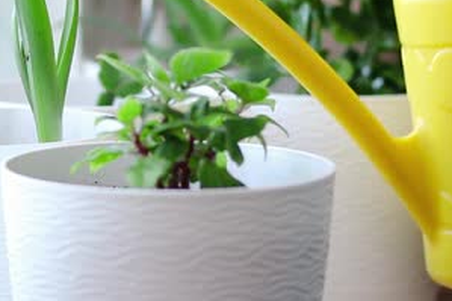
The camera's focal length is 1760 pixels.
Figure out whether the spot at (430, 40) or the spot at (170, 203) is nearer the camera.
the spot at (170, 203)

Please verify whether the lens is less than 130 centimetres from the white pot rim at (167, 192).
yes

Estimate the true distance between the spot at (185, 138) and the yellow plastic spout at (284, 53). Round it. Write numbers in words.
eight centimetres

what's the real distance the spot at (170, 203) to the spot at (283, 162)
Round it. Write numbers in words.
ten centimetres

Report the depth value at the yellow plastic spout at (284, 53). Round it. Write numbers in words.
eighty-three centimetres

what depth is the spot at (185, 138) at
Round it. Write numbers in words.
seventy-eight centimetres

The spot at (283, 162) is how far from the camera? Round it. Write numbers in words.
eighty-three centimetres

